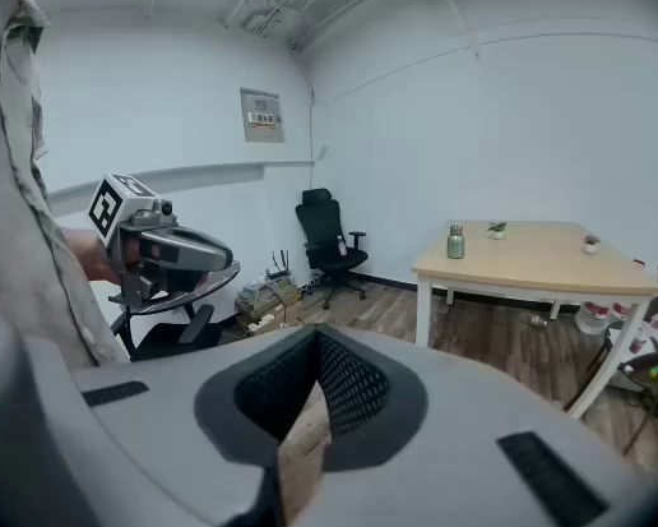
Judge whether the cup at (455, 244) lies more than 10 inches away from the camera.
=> Yes.
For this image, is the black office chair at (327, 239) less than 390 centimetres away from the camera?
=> Yes.
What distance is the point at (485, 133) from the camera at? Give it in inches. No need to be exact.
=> 45 inches.
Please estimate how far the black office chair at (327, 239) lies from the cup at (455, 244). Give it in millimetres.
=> 1724 millimetres.
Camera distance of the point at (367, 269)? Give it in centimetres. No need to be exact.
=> 255 centimetres.
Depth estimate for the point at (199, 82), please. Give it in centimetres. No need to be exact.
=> 111 centimetres.
